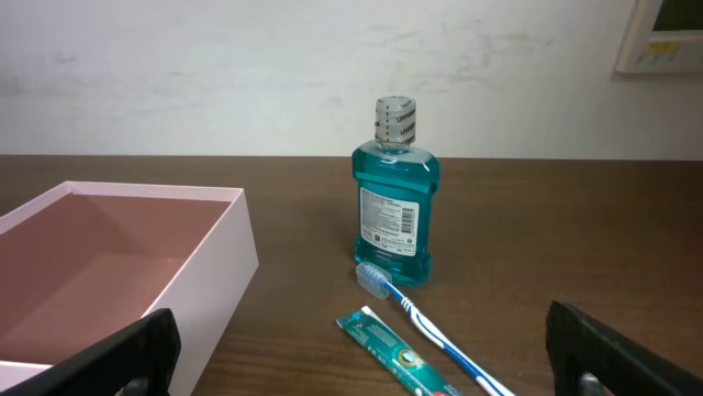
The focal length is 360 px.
pixel (350, 231) camera distance (mm) = 432
measured depth of pixel (216, 59) (mm) = 575
camera-nearest of pixel (622, 231) and pixel (361, 150) = pixel (361, 150)
measured depth of pixel (136, 77) (mm) = 599
camera range to pixel (60, 347) (mm) = 296
distance from camera to pixel (311, 342) (mm) = 295
distance from pixel (136, 77) to pixel (60, 347) (mm) = 461
